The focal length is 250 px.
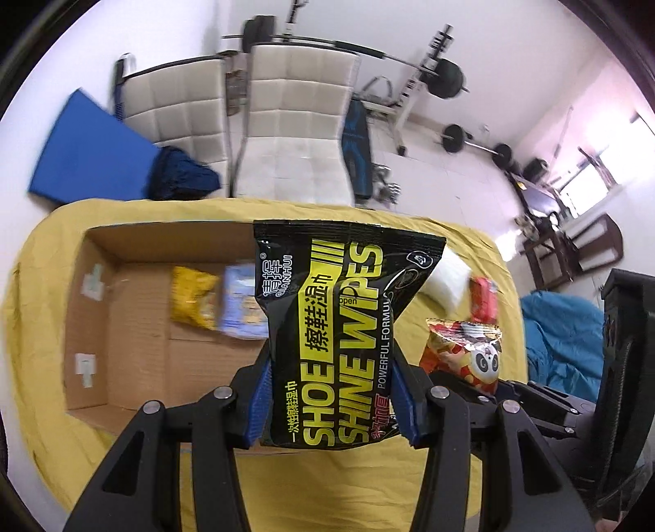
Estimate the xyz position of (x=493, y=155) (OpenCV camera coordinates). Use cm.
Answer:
(181.9, -132.7, 208.3)

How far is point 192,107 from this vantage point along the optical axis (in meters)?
0.585

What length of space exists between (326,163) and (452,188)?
4.178 ft

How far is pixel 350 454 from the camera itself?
11.71 inches

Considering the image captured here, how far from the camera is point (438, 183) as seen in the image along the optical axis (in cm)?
165.7

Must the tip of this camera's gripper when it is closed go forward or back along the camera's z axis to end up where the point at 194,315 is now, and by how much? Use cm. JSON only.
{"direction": "forward", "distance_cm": 16.6}

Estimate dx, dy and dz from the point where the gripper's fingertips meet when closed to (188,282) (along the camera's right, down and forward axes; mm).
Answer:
(-185, -26, 167)

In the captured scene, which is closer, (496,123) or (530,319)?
(530,319)

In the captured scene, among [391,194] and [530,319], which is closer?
[530,319]

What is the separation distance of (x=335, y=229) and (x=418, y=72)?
1.908 metres

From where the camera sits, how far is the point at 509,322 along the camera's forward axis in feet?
1.451

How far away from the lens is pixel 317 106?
2.635 ft

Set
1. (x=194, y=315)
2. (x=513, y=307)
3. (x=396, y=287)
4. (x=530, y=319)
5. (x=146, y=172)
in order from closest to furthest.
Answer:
(x=396, y=287), (x=194, y=315), (x=513, y=307), (x=146, y=172), (x=530, y=319)

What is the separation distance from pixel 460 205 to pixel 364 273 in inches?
74.53

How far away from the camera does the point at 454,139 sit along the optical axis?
174.7cm

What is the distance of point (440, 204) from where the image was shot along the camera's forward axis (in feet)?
5.153

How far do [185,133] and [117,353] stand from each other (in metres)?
0.743

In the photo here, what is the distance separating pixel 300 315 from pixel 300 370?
22mm

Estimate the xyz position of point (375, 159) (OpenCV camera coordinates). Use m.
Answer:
(0.333, -0.804, 1.586)

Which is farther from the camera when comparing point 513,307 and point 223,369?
point 513,307

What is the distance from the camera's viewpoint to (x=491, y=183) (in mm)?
1910

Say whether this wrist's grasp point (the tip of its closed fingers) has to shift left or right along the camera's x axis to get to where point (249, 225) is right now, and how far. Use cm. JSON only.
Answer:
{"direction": "left", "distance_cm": 9.5}

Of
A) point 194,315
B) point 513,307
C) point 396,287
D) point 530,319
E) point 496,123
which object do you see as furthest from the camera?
point 496,123

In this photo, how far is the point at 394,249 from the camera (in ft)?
0.312

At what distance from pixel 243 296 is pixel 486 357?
273 mm

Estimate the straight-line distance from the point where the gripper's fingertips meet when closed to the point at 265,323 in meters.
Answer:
0.185

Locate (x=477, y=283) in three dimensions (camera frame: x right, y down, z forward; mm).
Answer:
(299, 15, 439)
